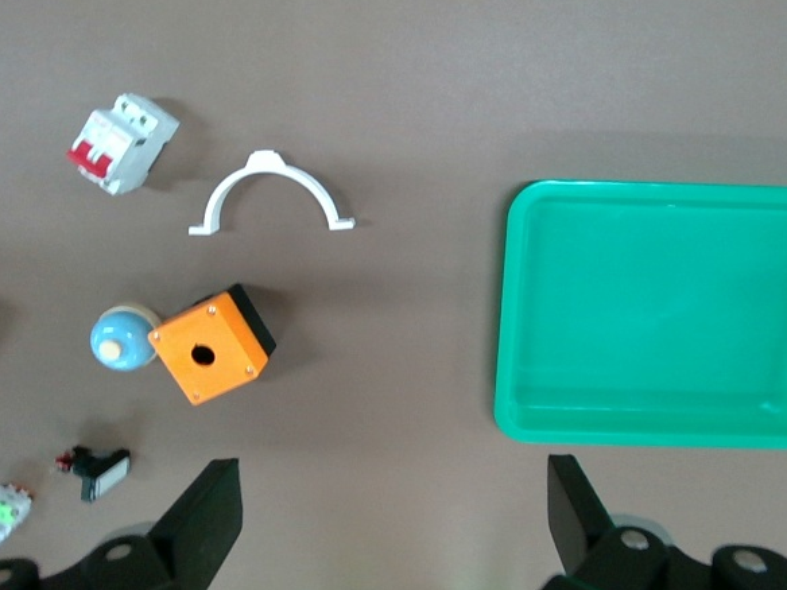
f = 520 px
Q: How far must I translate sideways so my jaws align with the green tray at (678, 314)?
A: Right 26.2 centimeters
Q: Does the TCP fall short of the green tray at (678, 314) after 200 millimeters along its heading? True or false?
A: True
